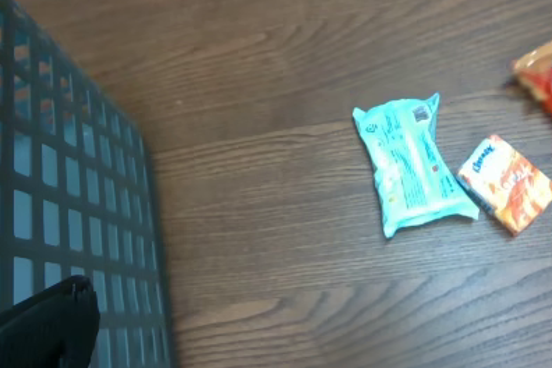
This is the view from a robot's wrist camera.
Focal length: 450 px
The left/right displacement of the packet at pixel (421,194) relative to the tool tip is 8 cm to the right.
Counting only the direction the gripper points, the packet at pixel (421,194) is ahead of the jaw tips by 26 cm.
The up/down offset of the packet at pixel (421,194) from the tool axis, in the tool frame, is 14 cm down.
